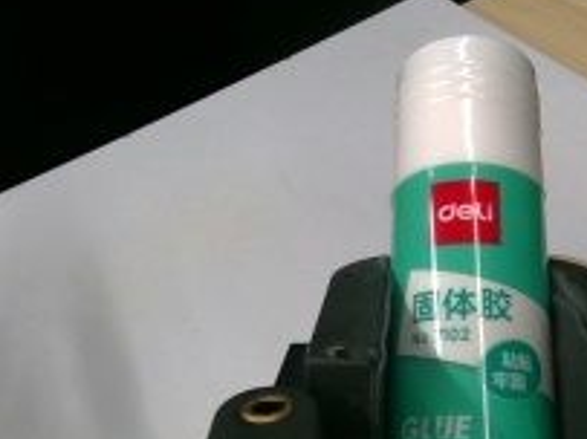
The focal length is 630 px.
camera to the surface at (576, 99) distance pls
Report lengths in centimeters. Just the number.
32.6
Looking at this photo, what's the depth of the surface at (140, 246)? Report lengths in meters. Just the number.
0.370
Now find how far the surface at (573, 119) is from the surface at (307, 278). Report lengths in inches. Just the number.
6.4
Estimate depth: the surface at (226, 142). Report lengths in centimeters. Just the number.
42.0
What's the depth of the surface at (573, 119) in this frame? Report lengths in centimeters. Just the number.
31.5
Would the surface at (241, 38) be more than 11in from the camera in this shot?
yes
